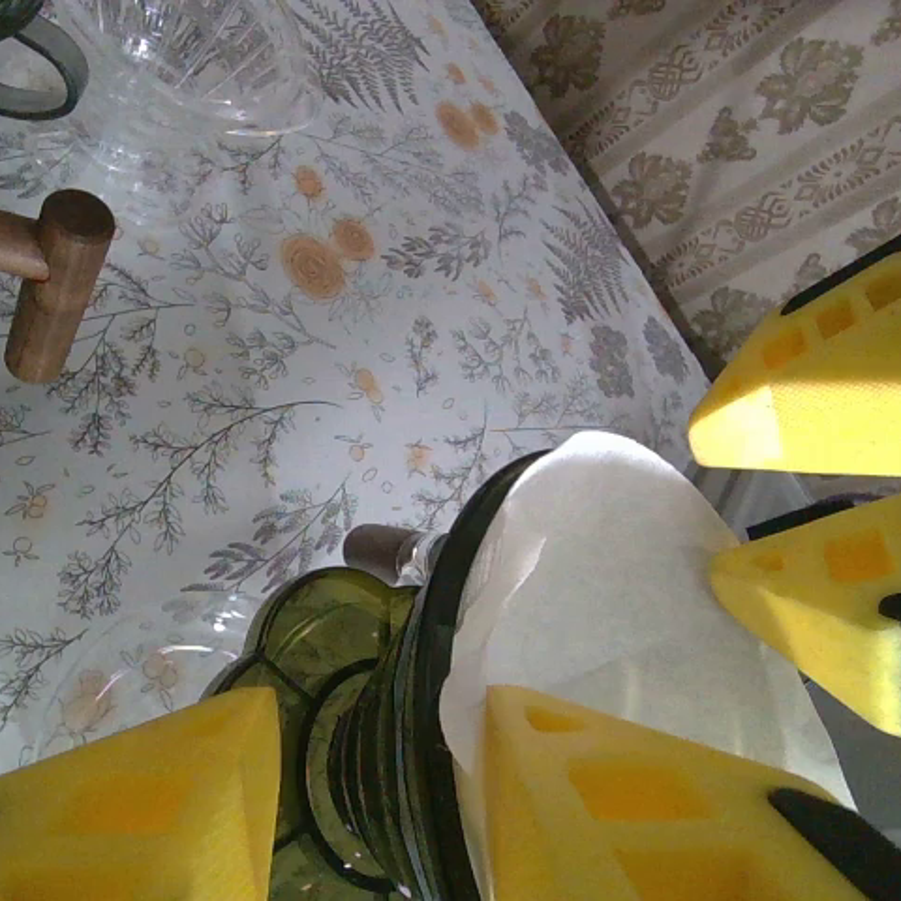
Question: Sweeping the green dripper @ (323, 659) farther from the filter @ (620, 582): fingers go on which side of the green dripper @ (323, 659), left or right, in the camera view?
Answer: right

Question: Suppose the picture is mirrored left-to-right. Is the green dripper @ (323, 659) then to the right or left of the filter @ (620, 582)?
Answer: right

